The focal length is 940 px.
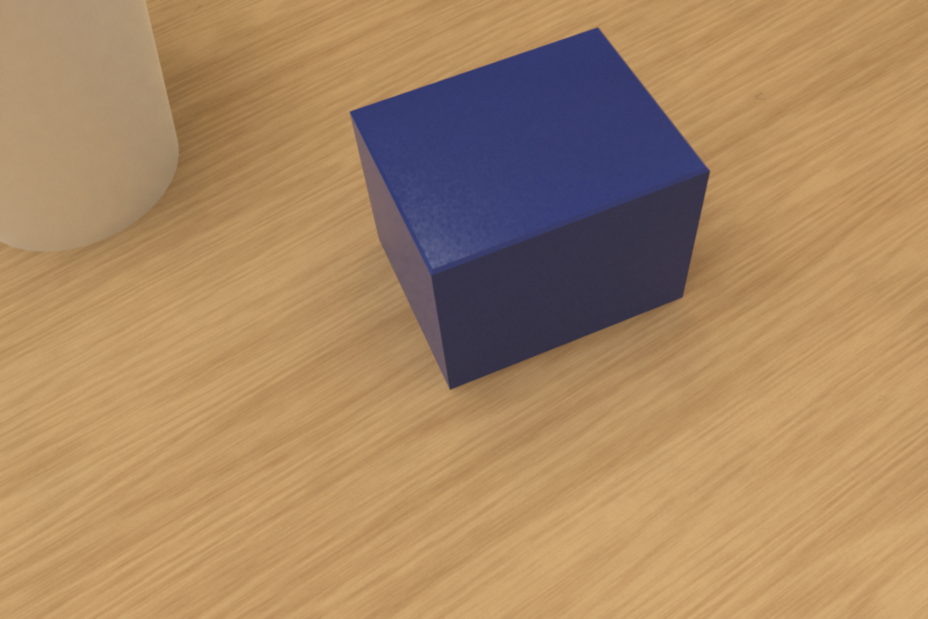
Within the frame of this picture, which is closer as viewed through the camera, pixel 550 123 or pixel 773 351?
pixel 550 123

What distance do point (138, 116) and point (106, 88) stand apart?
18mm

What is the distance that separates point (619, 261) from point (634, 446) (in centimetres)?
4.4

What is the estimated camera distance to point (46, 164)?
23.9cm

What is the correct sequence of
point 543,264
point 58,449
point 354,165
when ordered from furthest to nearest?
point 354,165 > point 58,449 > point 543,264

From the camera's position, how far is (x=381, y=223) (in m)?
0.246

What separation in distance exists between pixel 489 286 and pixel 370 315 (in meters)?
0.054

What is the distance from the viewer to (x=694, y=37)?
0.304 meters

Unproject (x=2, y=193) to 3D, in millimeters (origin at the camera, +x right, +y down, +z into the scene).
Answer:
(-119, -30, 244)

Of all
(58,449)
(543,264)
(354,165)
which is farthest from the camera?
(354,165)

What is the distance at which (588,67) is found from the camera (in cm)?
22.7

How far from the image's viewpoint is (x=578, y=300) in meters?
0.228

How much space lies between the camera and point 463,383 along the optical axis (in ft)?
0.778

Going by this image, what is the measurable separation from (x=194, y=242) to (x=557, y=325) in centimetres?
10.9

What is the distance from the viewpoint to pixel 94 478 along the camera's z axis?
9.10 inches

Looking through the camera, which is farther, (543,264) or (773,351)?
(773,351)

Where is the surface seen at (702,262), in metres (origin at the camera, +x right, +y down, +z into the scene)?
(0.064, -0.013, 0.255)

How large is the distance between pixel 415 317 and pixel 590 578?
0.082m

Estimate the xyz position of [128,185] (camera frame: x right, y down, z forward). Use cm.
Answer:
(-9.4, -3.5, 26.4)

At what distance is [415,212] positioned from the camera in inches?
8.09

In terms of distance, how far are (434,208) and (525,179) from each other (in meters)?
0.021

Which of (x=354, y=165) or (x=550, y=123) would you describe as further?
(x=354, y=165)

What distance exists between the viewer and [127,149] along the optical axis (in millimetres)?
255
